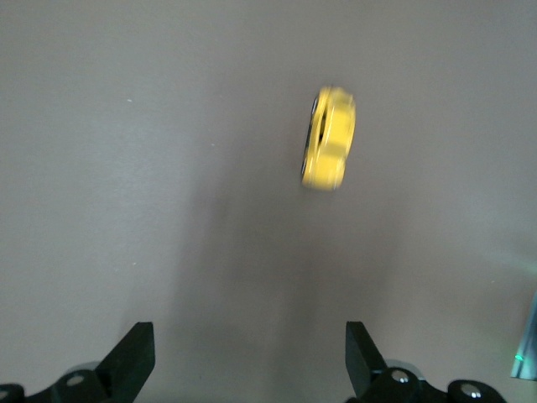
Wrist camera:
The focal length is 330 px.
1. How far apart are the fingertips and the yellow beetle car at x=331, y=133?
0.210 meters
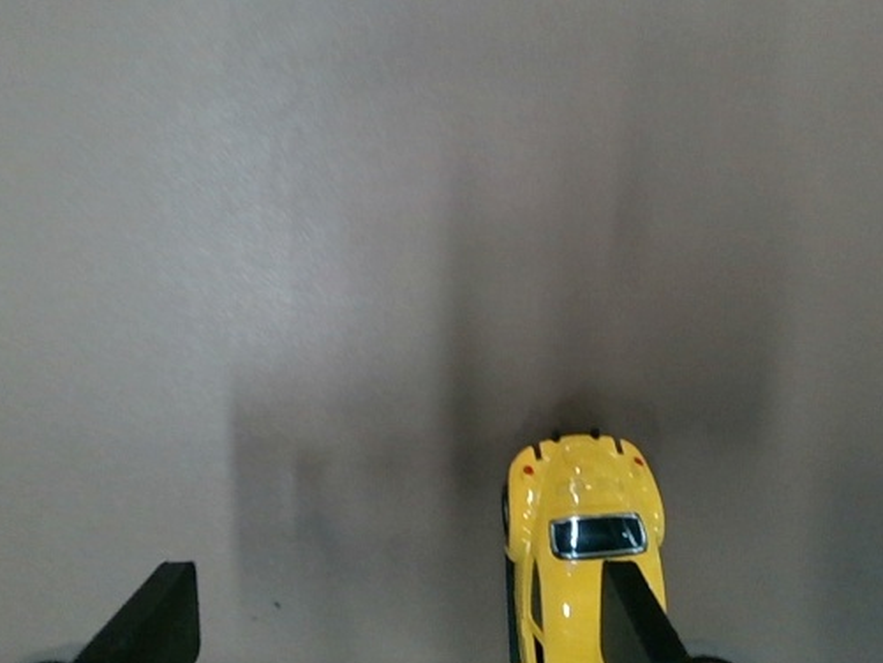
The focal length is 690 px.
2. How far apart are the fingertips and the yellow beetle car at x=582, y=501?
0.053 meters
